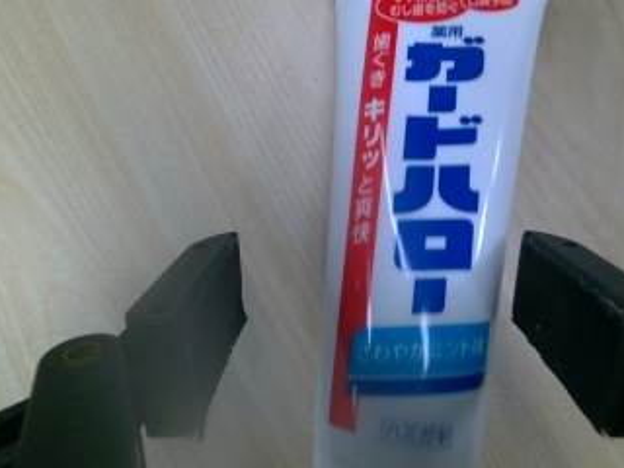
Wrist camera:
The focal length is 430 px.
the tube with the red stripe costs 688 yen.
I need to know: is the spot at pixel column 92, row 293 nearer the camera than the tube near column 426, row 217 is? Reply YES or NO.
NO
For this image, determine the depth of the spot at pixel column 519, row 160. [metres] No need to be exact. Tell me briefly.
Depth: 0.12 meters.
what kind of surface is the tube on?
it's on a light surface with a wood grain look.
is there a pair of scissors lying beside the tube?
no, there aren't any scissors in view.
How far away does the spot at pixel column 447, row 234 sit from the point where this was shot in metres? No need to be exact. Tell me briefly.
0.09 meters.
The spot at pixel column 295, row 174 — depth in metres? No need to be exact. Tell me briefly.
About 0.13 meters.
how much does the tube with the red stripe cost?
it costs 688 yen.
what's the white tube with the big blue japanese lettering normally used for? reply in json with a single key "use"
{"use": "brushing teeth"}
